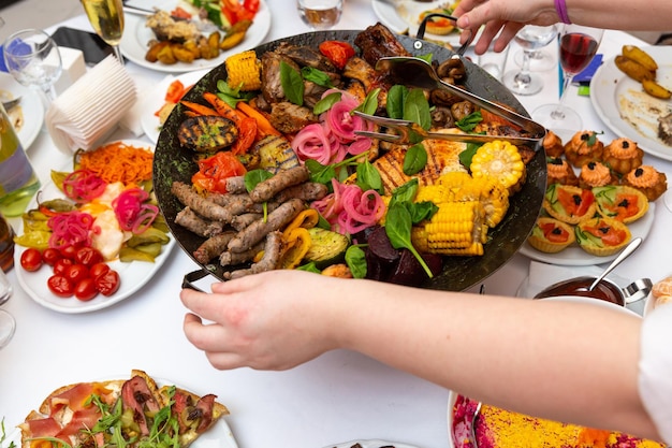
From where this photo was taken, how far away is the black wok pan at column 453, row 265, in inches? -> 37.7 inches
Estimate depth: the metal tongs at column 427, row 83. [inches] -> 43.1 inches
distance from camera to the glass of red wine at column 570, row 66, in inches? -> 46.1 inches
